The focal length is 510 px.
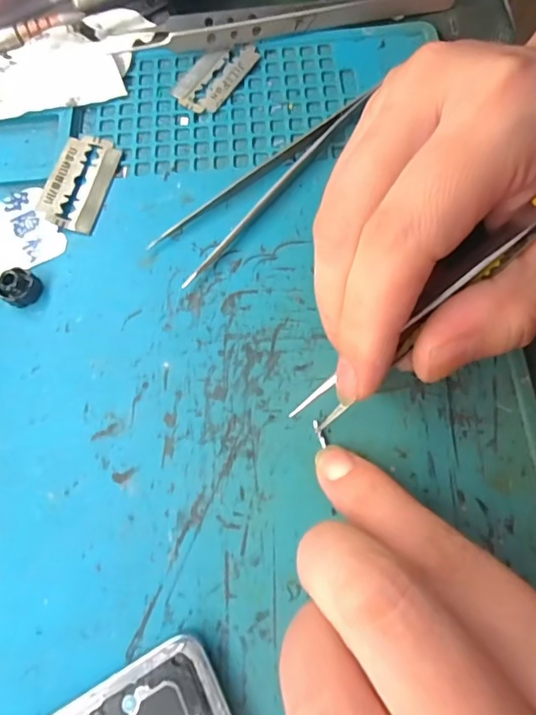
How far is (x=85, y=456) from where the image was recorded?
0.171 meters

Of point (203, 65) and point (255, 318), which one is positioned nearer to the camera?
point (255, 318)

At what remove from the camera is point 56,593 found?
16.3 cm

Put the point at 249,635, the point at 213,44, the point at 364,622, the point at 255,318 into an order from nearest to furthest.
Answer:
the point at 364,622 → the point at 249,635 → the point at 255,318 → the point at 213,44

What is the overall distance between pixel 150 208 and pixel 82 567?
123 millimetres

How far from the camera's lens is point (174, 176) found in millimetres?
196

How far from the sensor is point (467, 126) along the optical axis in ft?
0.362

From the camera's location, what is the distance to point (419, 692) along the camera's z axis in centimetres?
9.7

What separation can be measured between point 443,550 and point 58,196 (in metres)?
0.177

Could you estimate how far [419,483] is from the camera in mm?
161

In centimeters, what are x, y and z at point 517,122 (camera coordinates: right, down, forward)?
(5.8, -5.5, 10.7)

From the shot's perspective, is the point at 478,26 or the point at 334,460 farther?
the point at 478,26

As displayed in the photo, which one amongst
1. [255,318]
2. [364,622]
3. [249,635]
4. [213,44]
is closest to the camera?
[364,622]

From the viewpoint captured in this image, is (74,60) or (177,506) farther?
(74,60)

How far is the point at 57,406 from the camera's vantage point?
0.176m

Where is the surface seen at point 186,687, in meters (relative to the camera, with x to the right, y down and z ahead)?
(-0.020, 0.082, 0.145)

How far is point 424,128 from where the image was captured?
12.0 cm

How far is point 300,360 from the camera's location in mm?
174

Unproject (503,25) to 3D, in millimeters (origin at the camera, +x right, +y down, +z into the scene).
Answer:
(107, -152, 205)

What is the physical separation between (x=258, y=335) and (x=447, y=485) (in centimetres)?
7.7

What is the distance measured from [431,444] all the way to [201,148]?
14.3 centimetres

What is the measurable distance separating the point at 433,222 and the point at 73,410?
13.0 cm
